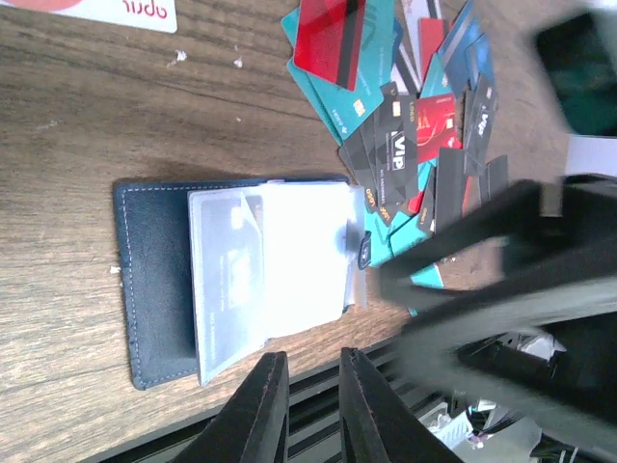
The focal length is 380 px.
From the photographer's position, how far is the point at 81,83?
16.0 cm

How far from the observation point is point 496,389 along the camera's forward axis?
108mm

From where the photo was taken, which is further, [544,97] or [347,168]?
[544,97]

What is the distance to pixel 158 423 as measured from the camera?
8.03 inches

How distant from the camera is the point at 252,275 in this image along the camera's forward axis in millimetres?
213

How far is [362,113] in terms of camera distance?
276mm

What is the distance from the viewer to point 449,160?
368 millimetres

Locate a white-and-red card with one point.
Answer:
(106,8)

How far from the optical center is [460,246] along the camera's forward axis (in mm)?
153

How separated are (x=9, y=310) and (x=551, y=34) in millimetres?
235

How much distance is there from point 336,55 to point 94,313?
8.34 inches

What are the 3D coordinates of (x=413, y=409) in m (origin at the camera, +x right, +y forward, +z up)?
(0.103, 0.384, -0.179)

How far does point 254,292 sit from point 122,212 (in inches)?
3.20

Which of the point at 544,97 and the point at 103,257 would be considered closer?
the point at 103,257

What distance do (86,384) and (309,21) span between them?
238 millimetres

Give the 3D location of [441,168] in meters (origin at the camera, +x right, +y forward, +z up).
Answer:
(0.122, 0.358, 0.063)

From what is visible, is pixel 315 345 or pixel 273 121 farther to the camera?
pixel 315 345

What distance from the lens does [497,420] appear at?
52.1cm
